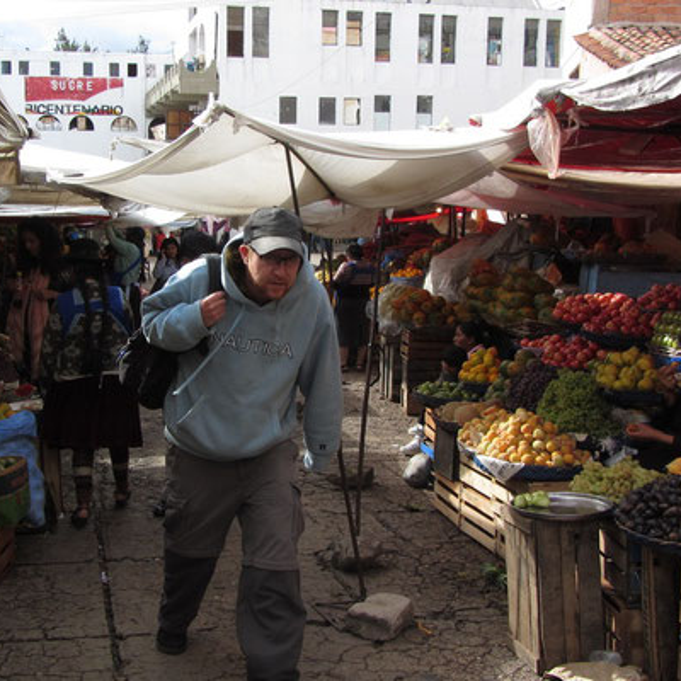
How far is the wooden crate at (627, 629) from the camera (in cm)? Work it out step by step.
Edges: (603, 590), (644, 667)
Physical span ≈ 40.9 cm
Apparent span = sqrt((644 - 603)^2 + (667 - 590)^2) = 87 px
Focal length ≈ 940 px
Distance = focal length * physical span / apparent span = 940 * 40.9 / 87 = 441.9 cm
